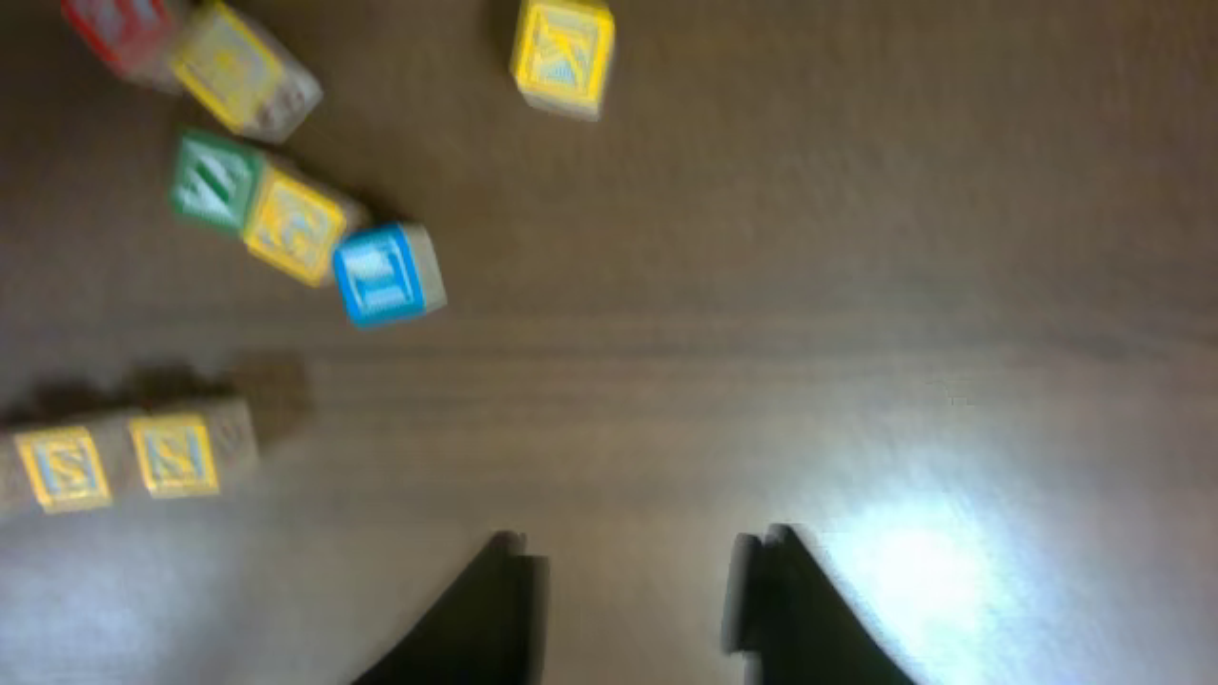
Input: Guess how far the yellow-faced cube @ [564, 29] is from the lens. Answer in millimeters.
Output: Relative to the camera, the yellow-faced cube @ [564, 29] sits at a depth of 213 mm.
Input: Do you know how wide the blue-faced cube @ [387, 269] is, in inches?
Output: The span of the blue-faced cube @ [387, 269] from edge to edge is 1.5 in.
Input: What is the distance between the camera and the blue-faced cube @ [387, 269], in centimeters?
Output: The z-distance from the camera to the blue-faced cube @ [387, 269] is 23.1 cm.
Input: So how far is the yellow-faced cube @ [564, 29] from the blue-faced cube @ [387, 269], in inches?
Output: Measured in 3D, the distance from the yellow-faced cube @ [564, 29] to the blue-faced cube @ [387, 269] is 4.2 in.
